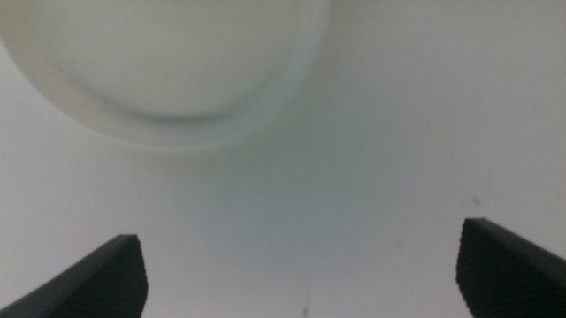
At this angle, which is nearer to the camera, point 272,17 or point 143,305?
point 143,305

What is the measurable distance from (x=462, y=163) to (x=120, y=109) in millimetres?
213

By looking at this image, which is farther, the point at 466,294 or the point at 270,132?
the point at 270,132

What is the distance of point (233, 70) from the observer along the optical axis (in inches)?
9.53

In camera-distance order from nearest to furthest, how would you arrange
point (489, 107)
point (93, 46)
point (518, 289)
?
point (518, 289), point (93, 46), point (489, 107)

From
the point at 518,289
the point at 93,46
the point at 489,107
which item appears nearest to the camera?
the point at 518,289

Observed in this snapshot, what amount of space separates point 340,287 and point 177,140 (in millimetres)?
136

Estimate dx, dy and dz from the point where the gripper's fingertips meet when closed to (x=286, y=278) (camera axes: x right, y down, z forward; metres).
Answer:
(-0.004, 0.045, 0.131)

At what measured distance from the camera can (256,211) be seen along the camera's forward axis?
0.247 metres

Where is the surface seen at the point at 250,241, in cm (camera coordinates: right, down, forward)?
(-2.3, 5.0, 24.7)

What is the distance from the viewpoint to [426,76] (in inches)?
9.95

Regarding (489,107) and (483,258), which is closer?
(483,258)

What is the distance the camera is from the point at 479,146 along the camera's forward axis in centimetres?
25.7

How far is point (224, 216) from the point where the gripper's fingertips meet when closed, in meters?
0.133

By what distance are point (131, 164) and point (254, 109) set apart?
0.080m

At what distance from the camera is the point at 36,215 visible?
0.235 m

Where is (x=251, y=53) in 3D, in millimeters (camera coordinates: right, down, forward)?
(-22, -65, 243)

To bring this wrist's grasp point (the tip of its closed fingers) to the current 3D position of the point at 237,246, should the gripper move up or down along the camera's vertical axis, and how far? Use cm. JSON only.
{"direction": "down", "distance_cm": 2.4}

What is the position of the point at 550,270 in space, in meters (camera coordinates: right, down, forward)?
(0.053, 0.022, 0.081)

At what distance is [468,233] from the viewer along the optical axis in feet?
0.341

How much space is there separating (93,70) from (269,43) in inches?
4.11

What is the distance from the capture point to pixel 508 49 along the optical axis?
25.7 cm

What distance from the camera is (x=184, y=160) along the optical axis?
0.242 meters

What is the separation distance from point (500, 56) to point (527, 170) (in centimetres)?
7.5

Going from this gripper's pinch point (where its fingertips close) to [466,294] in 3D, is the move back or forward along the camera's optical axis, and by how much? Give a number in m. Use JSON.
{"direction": "back", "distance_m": 0.025}

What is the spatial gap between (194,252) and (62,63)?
0.443ft

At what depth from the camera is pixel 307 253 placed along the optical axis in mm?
250
